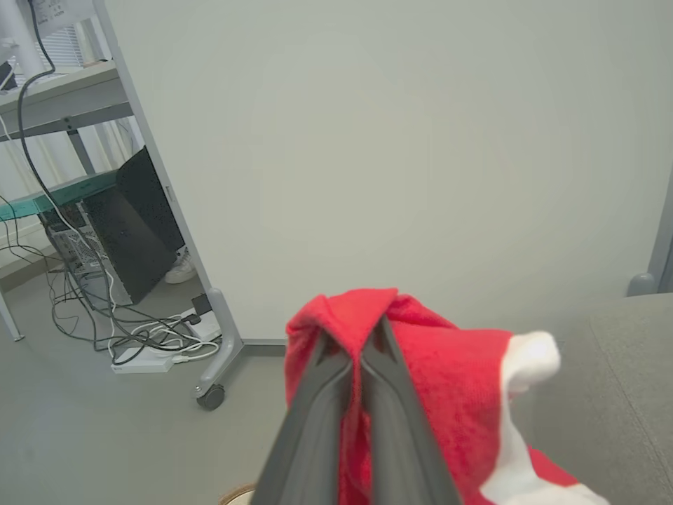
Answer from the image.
For this photo, is the point at [220, 119] or the point at [469, 148] closer to the camera?
Answer:
the point at [469, 148]
How far into the scene is the point at [308, 163], counting from the camera?
Answer:
approximately 69.6 cm
So how far away from us is the point at [493, 170] in this picture?
Answer:
approximately 61.6 cm
Would you say the point at [233, 362] lies more than 41 cm from where the camera is? Write 1 for yes and 0 for no.
Answer:
1
Which is at less depth: the point at [373, 156] or the point at [29, 269]?
Answer:
the point at [373, 156]
